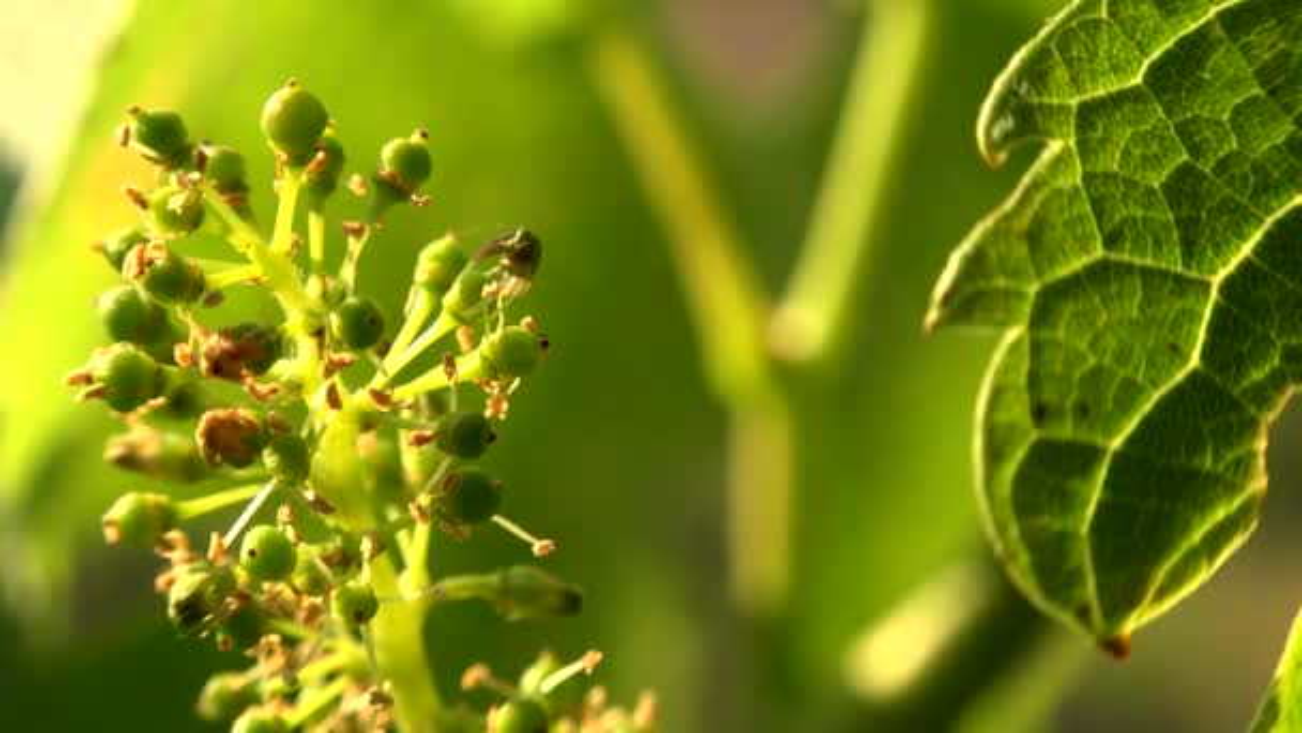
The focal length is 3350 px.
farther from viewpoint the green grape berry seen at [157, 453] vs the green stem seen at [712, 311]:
the green stem
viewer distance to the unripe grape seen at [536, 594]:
0.171 m
